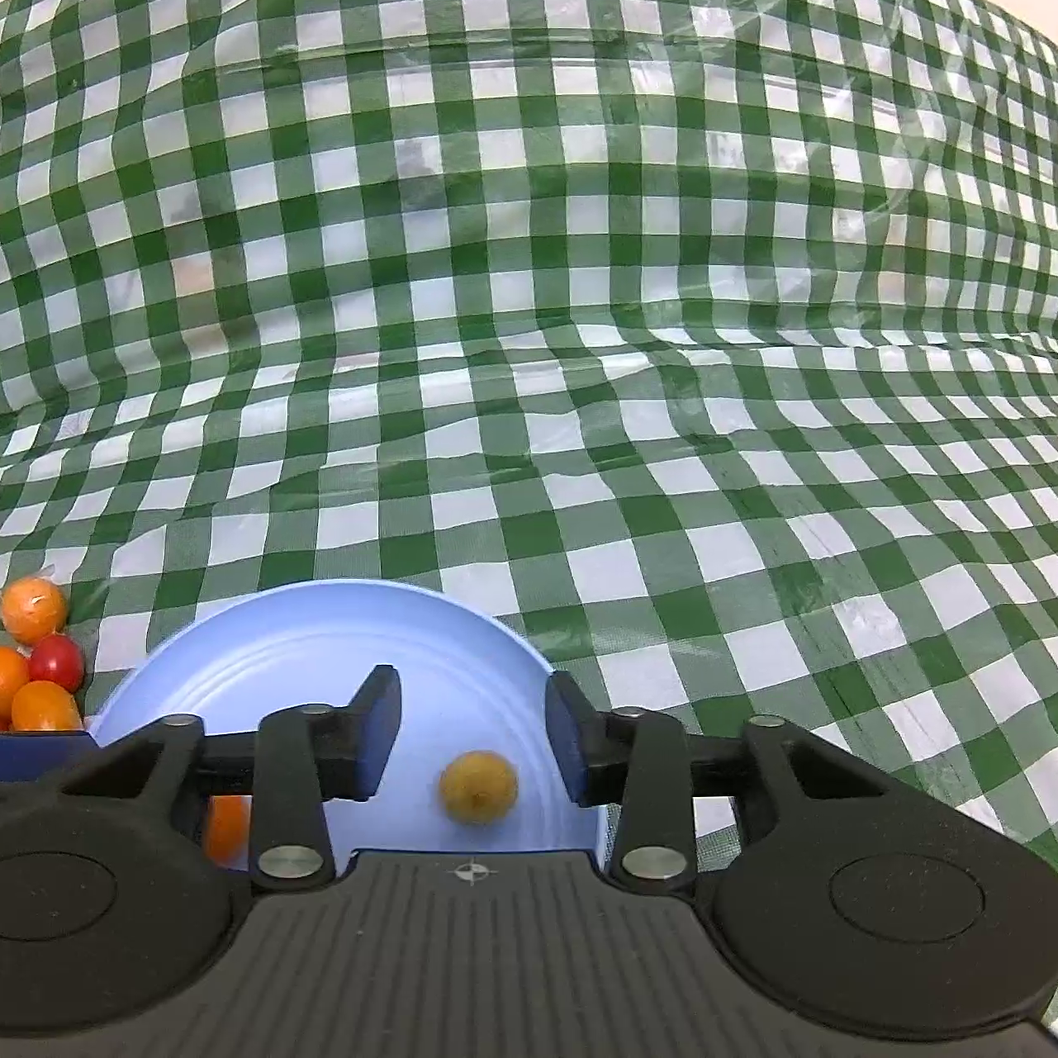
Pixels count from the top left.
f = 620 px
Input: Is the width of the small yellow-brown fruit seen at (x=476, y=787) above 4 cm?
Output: Nope.
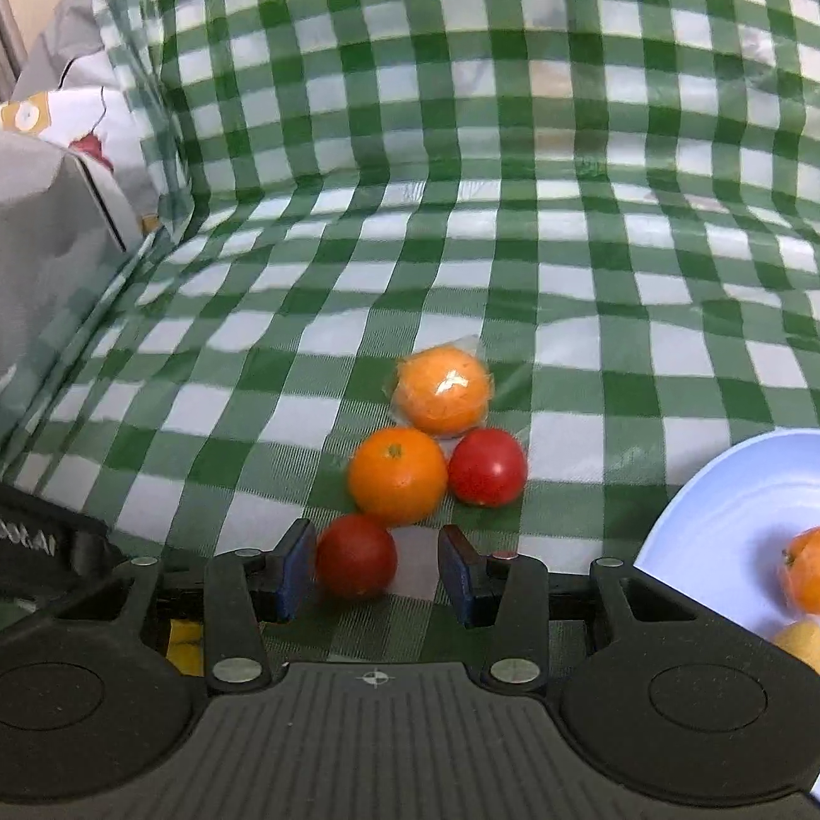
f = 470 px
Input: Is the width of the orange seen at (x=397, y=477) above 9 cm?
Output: Nope.
